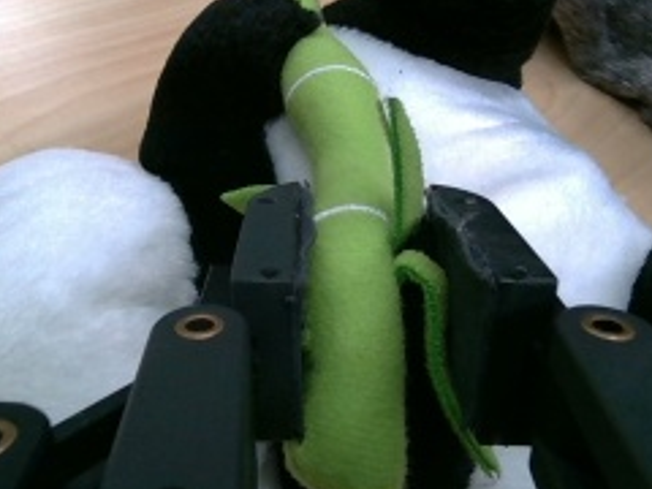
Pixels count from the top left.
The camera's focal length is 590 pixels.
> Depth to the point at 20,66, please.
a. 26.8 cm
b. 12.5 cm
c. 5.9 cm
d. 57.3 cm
a. 26.8 cm
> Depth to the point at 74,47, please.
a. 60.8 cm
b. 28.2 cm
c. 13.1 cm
b. 28.2 cm
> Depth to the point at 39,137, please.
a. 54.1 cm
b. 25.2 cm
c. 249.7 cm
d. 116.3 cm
b. 25.2 cm
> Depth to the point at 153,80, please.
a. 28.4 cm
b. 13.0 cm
a. 28.4 cm
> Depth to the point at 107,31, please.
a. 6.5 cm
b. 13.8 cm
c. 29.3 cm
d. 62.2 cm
c. 29.3 cm
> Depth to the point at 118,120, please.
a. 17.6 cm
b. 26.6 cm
b. 26.6 cm
